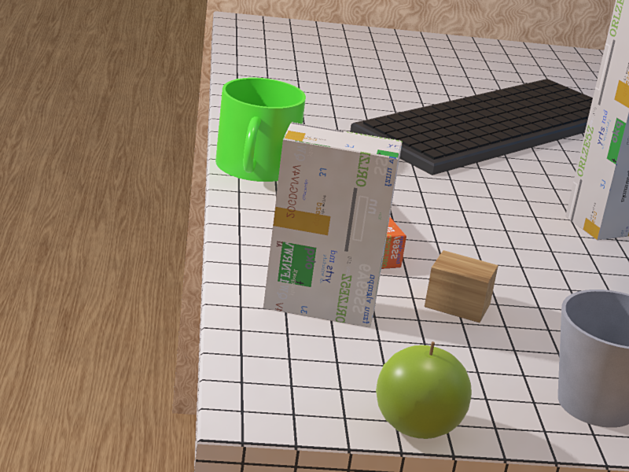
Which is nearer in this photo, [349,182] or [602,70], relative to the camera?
[349,182]

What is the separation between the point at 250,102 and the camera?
4.415 feet

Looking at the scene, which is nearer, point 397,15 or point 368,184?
point 368,184

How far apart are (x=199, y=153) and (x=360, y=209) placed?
912 millimetres

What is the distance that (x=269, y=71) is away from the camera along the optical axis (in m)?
1.600

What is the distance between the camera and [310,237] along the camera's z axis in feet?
3.392

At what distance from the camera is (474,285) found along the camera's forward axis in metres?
1.080

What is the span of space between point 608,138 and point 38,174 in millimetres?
1866

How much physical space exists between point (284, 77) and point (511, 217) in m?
0.418

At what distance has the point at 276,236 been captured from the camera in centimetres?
103.8

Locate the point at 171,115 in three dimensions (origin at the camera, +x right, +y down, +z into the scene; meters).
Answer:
(-0.369, -0.312, 3.280)

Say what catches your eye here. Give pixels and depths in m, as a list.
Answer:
- box [330, 223]: 1.026 m
- keyboard [483, 125]: 1.474 m

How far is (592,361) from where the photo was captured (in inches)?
37.09

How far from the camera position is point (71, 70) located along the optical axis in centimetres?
348.2

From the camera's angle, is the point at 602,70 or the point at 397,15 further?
the point at 397,15

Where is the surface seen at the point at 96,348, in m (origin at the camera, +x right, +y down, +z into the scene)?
(-0.387, 0.200, 2.253)

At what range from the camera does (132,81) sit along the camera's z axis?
3.464m

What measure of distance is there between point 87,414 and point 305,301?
1105mm
